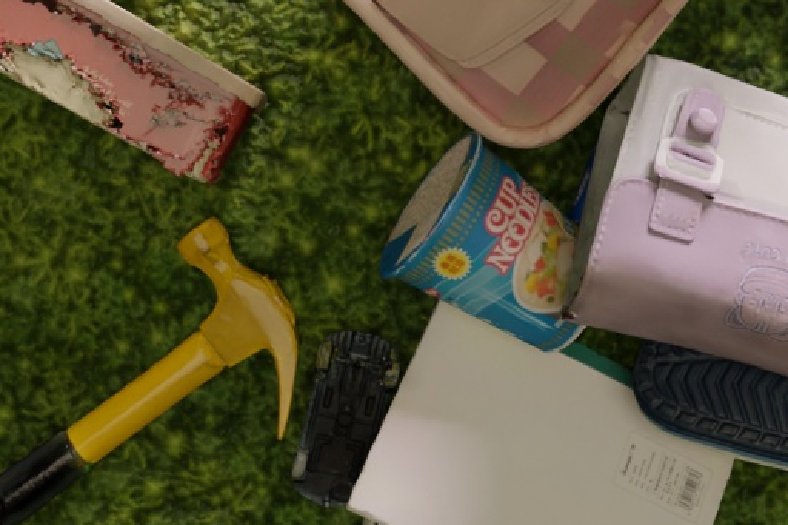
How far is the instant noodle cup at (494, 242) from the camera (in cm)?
80.9
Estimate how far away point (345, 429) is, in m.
0.819
